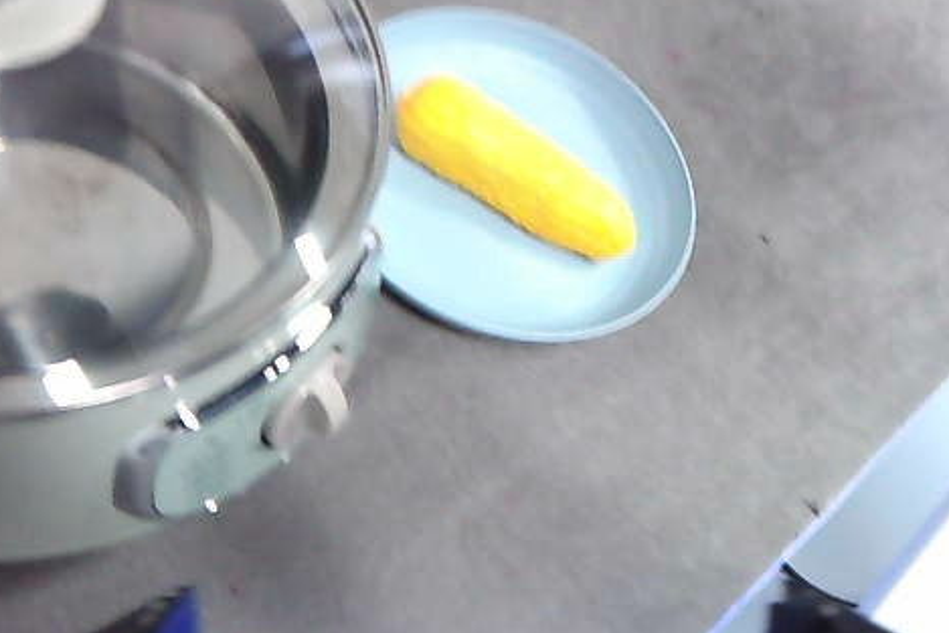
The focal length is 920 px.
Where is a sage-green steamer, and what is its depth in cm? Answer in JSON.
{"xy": [9, 476], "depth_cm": 25.1}
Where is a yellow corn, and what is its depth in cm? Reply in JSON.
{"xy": [512, 166], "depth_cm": 44.1}
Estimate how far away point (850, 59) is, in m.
0.600
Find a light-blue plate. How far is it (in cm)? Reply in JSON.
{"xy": [492, 276], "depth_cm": 44.9}
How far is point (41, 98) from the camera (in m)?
0.342
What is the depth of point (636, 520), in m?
0.422
